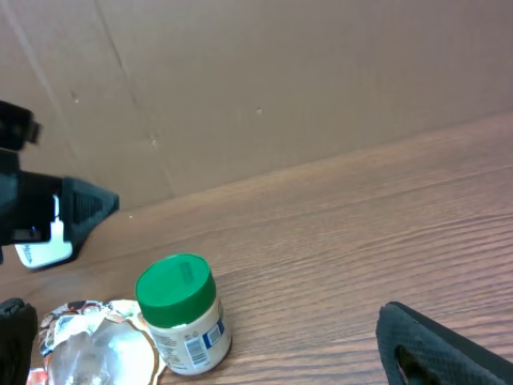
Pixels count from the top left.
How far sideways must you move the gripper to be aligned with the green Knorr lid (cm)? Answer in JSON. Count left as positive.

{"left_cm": 3.0}

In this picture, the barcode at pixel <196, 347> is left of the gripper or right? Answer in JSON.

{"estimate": "left"}

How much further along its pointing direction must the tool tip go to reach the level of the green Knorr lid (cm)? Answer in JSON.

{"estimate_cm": 15.4}

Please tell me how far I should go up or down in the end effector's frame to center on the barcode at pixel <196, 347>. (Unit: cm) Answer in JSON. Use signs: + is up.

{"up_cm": -16.1}

